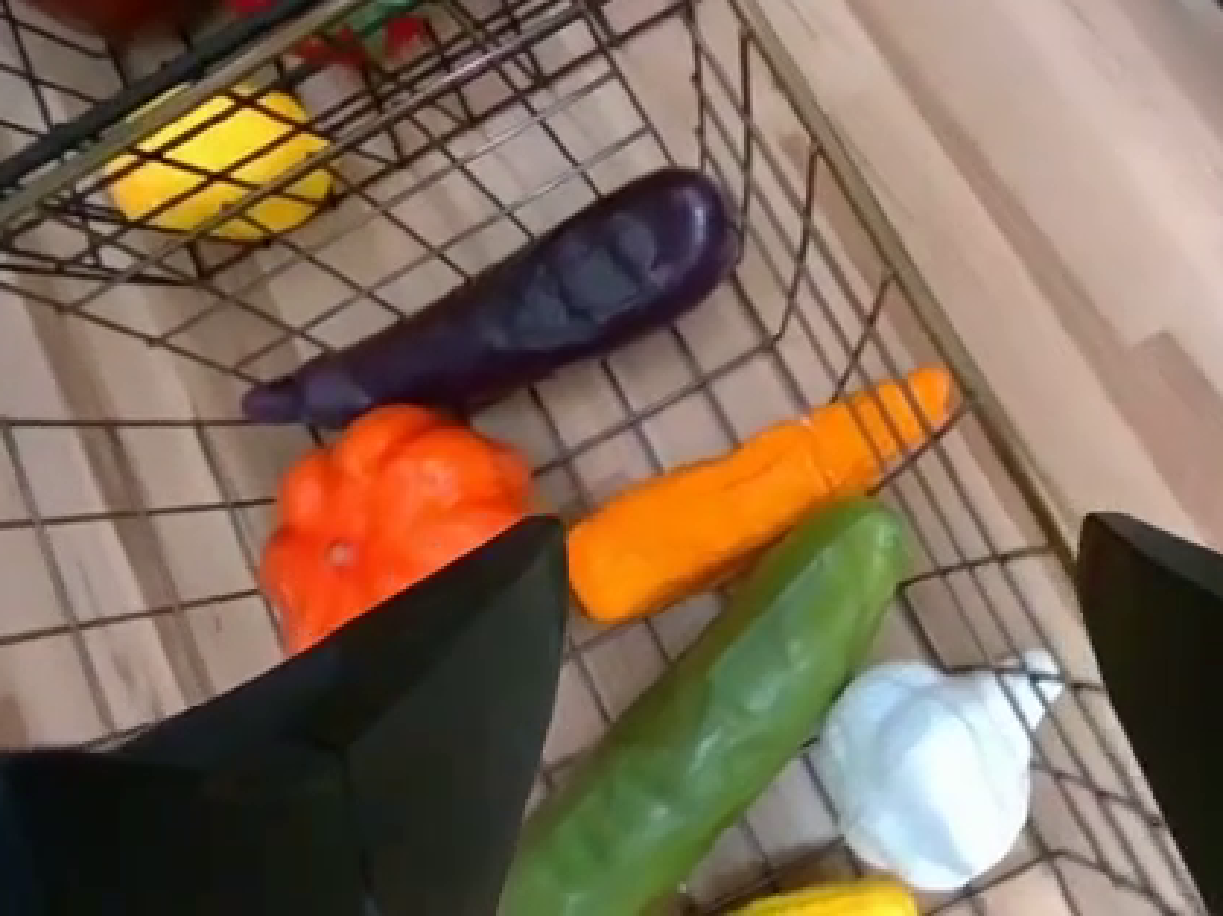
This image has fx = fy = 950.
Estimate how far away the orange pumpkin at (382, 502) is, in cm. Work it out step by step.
Physical span ~ 7.4 cm
Endpoints: (259, 577), (492, 437)
Apparent span = sqrt((492 - 259)**2 + (577 - 437)**2) = 272 px
Distance = focal length * physical span / apparent span = 950 * 7.4 / 272 = 25.8 cm
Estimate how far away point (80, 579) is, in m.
0.332
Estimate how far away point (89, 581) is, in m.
0.331
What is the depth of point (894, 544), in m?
0.264
